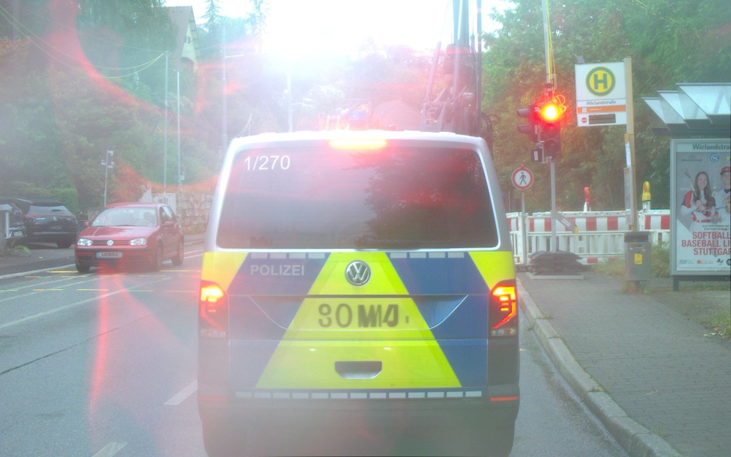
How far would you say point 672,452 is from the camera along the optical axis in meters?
7.52

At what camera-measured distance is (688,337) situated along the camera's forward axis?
13.5 meters

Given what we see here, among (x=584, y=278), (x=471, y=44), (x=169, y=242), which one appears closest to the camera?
(x=584, y=278)

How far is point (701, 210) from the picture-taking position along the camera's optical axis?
1899 centimetres

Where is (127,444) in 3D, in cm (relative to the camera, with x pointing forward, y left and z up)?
(841, 152, -141)

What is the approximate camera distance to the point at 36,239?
3643cm

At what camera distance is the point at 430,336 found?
7.00 meters

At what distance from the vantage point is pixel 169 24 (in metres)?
62.7

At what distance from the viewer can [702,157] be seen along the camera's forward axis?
19.0 m

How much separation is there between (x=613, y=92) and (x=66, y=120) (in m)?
15.6

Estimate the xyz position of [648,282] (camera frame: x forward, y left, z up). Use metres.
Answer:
(18.91, -4.14, -0.85)

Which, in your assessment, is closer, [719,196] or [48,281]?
[719,196]

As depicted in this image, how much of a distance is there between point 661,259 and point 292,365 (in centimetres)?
1677

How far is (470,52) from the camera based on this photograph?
57042mm

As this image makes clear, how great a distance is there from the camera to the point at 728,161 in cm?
1895

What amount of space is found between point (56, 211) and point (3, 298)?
17.5 m

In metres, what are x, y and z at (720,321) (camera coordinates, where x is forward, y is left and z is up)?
(14.81, -4.06, -1.10)

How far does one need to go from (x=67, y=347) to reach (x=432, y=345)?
748cm

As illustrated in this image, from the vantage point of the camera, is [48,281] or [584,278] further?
[48,281]

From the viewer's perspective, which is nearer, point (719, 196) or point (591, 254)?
point (719, 196)

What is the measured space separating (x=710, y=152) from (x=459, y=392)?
1289cm

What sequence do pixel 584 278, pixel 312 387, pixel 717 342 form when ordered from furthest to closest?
pixel 584 278 > pixel 717 342 > pixel 312 387

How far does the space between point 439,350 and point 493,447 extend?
0.77 metres
